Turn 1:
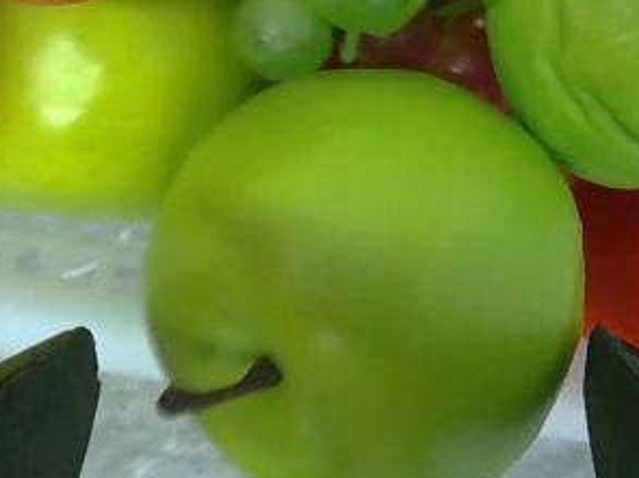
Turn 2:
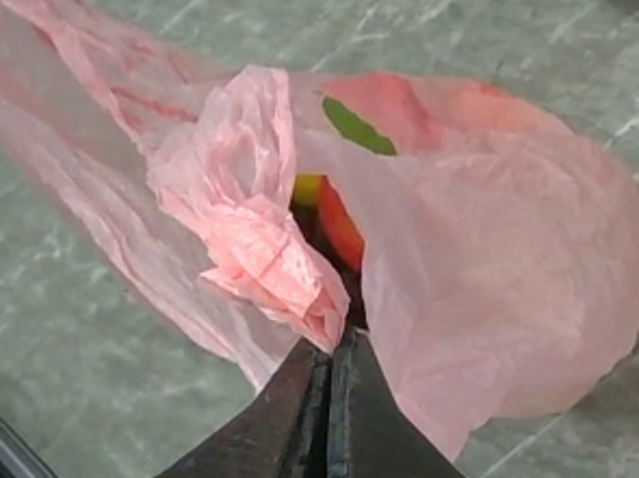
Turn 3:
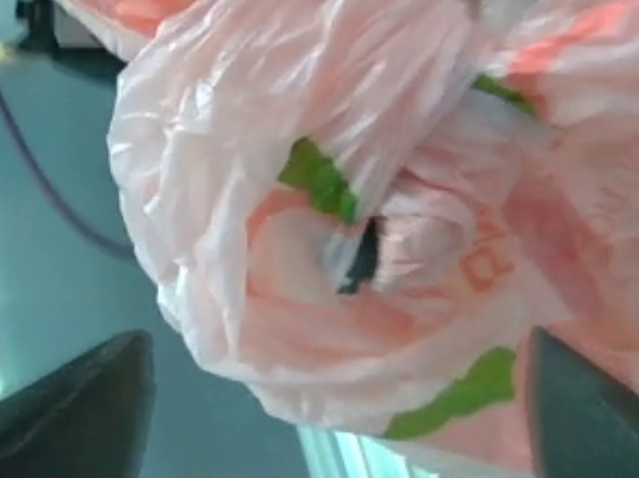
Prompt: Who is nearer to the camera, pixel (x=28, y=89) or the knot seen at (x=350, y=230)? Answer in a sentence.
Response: Between pixel (x=28, y=89) and the knot seen at (x=350, y=230), the one that comes first in depth is the knot seen at (x=350, y=230).

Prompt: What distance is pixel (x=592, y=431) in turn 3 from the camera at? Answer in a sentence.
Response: The depth of pixel (x=592, y=431) in turn 3 is 11.0 centimeters.

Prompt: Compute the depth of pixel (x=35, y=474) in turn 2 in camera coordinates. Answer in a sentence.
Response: The range from the camera to pixel (x=35, y=474) in turn 2 is 58.7 centimeters.

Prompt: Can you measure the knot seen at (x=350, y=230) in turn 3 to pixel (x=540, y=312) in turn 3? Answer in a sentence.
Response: A string stretched from the knot seen at (x=350, y=230) in turn 3 to pixel (x=540, y=312) in turn 3 would measure 5.9 centimeters.

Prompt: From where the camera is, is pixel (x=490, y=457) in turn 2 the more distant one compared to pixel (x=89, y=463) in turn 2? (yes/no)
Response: no

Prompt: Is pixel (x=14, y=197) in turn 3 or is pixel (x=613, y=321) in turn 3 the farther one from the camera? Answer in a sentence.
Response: In terms of distance to the camera, between pixel (x=14, y=197) in turn 3 and pixel (x=613, y=321) in turn 3 the larger belongs to pixel (x=14, y=197) in turn 3.

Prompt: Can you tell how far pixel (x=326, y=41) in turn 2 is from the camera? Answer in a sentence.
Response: The camera sees pixel (x=326, y=41) in turn 2 at a depth of 59.1 centimeters.

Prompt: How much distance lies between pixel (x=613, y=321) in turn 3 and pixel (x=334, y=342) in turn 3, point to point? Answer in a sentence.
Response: In the real scene, pixel (x=613, y=321) in turn 3 and pixel (x=334, y=342) in turn 3 are separated by 7.4 centimeters, point to point.

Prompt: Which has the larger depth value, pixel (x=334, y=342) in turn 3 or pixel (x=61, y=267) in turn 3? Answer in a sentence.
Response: Of the pair pixel (x=334, y=342) in turn 3 and pixel (x=61, y=267) in turn 3, the one farther out is pixel (x=61, y=267) in turn 3.

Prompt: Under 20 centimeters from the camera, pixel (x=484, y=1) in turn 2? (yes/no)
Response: no

